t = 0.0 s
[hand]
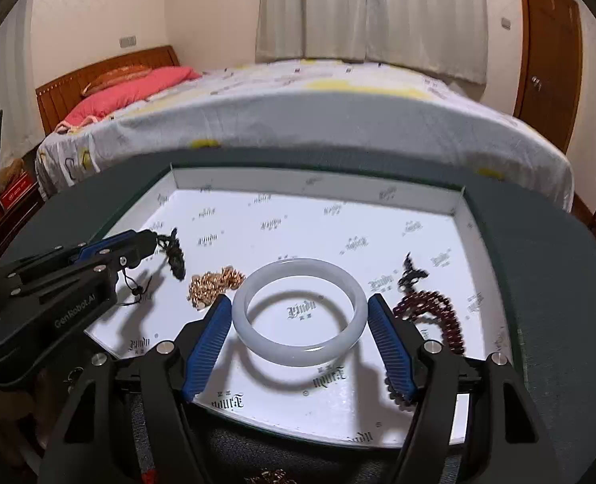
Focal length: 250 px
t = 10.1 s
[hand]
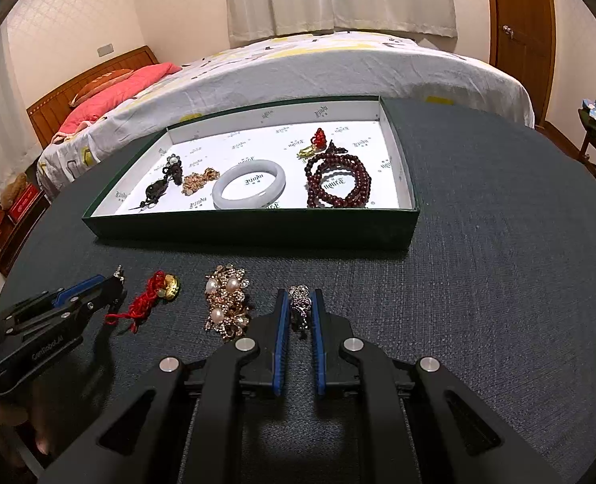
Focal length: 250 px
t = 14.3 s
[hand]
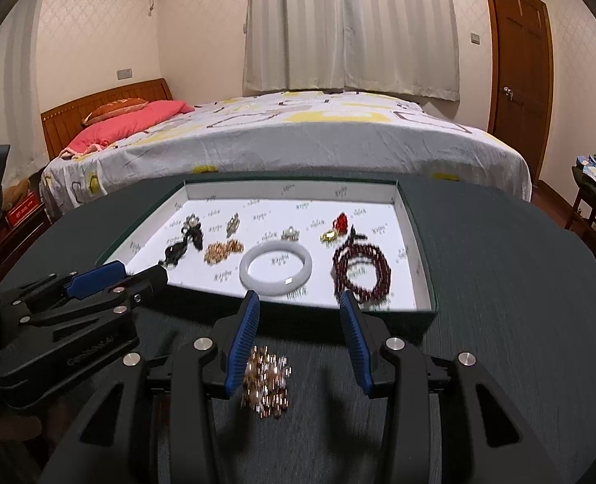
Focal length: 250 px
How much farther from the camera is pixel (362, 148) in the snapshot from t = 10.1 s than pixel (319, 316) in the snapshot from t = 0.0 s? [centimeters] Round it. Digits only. 8
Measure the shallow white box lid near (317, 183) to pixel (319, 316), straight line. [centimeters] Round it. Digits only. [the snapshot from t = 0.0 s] 13
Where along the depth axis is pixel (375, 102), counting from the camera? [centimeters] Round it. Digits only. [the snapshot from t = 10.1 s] 26
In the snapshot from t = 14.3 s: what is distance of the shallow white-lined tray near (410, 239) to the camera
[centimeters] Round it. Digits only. 23
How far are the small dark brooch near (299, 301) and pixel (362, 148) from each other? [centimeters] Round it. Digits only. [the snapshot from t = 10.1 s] 18
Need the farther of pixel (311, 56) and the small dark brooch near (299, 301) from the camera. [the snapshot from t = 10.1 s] pixel (311, 56)
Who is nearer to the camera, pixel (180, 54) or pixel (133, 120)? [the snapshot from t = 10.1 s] pixel (133, 120)
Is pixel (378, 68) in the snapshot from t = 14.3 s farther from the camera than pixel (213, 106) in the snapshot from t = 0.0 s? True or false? True
